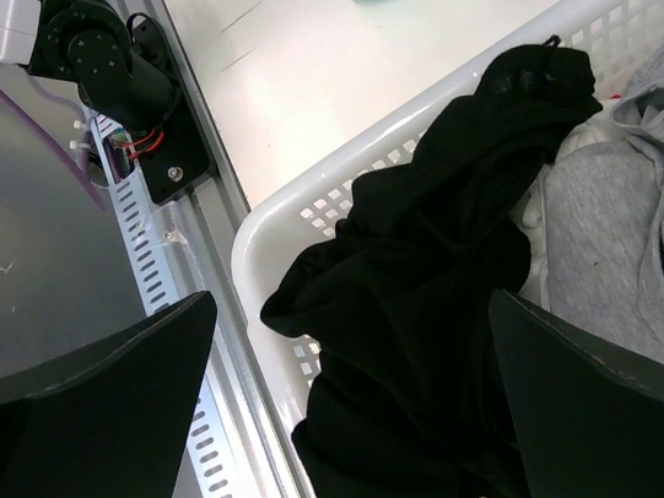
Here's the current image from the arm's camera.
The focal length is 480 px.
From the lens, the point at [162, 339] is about 0.113 meters away.
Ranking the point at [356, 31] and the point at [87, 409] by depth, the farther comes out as the point at [356, 31].
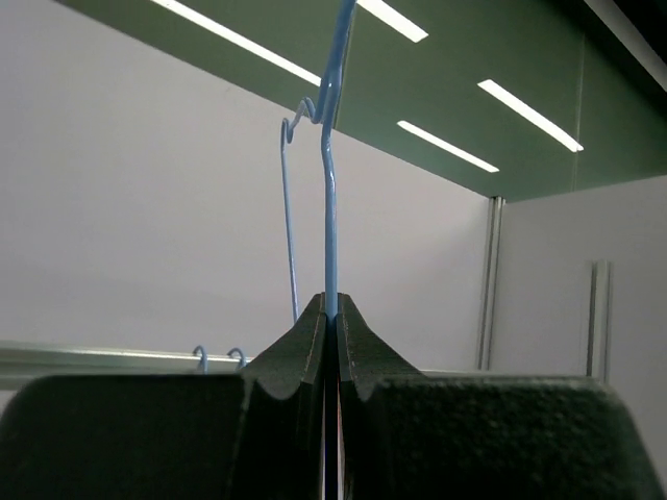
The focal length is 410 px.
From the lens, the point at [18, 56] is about 0.505 meters away.
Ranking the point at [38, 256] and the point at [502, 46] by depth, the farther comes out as the point at [502, 46].
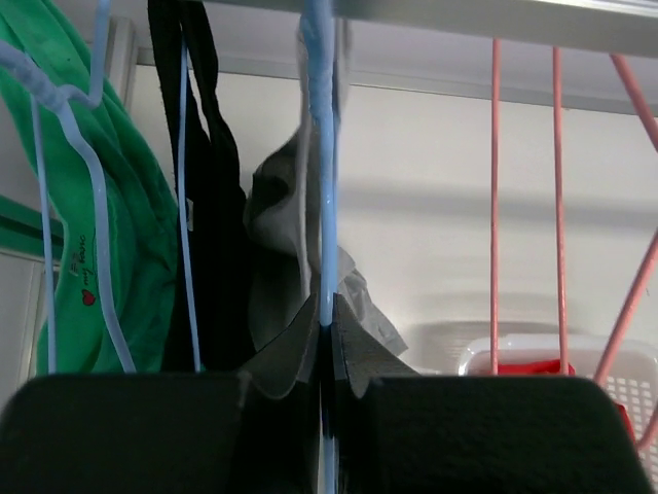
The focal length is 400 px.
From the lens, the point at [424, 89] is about 0.606 meters away.
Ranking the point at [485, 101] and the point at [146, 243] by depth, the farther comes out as the point at [485, 101].
